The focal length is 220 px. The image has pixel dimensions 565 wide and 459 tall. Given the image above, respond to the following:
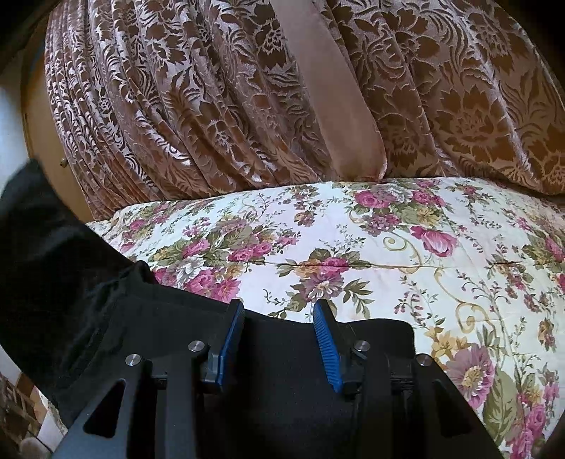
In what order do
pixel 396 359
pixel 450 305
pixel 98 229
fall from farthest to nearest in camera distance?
pixel 98 229
pixel 450 305
pixel 396 359

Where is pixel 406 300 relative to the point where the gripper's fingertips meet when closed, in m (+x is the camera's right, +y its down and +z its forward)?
(0.117, 0.014, 0.042)

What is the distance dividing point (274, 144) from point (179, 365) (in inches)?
17.66

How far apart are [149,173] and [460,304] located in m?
0.783

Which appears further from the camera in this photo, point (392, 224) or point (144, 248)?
point (144, 248)

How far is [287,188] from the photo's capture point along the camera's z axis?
0.444 meters

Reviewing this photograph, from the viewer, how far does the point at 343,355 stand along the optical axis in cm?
7.3

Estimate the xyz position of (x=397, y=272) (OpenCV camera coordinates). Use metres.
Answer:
(0.125, 0.027, 0.203)

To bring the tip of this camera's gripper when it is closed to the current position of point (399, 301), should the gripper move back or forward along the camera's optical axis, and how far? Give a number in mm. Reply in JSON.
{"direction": "forward", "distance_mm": 44}

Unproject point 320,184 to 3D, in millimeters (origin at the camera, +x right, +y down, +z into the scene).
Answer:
(86, -126, 423)

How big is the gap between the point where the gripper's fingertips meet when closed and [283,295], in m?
0.083

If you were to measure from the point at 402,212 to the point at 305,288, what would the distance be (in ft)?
0.660

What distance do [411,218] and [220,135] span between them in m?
0.439

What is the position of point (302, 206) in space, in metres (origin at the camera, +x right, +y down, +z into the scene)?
(0.042, -0.068, 0.365)

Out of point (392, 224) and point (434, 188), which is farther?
point (434, 188)

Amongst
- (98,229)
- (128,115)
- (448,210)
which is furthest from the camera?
(98,229)

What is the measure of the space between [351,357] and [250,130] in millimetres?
505

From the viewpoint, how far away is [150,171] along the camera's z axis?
1.889 ft

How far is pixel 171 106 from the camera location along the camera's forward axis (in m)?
0.392

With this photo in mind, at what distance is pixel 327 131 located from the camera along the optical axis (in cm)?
36.3

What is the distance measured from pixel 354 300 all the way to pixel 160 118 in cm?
58.6

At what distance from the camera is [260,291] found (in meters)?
0.223

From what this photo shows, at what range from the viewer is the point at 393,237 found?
24.9 centimetres

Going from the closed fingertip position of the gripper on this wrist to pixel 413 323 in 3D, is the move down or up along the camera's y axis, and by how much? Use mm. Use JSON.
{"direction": "down", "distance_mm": 29}

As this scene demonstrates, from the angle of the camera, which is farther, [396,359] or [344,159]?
[344,159]

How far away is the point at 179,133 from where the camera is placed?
17.68 inches

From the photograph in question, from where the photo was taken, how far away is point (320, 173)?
0.463m
